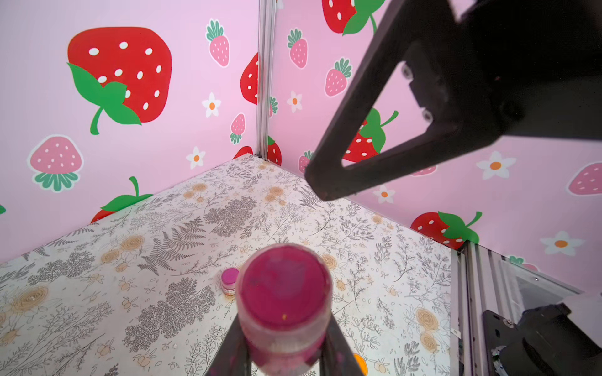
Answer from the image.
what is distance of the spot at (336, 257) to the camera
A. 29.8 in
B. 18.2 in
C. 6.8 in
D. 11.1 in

B

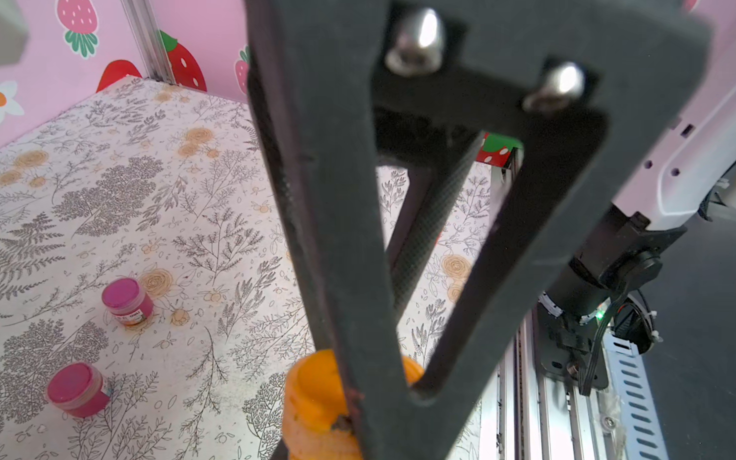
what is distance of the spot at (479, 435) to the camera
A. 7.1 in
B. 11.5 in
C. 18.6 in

B

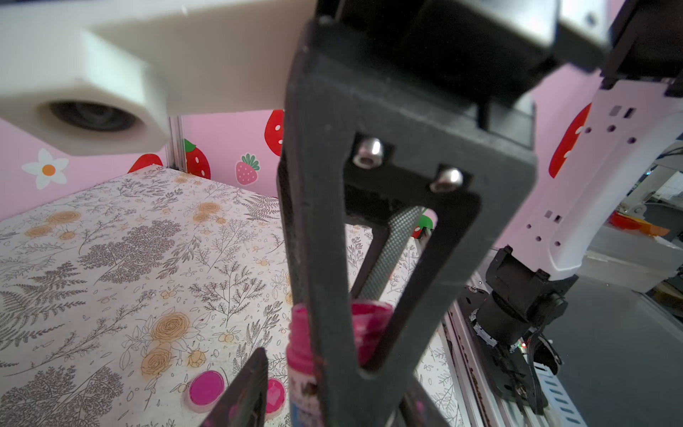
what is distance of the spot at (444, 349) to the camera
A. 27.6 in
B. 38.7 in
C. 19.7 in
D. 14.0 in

D

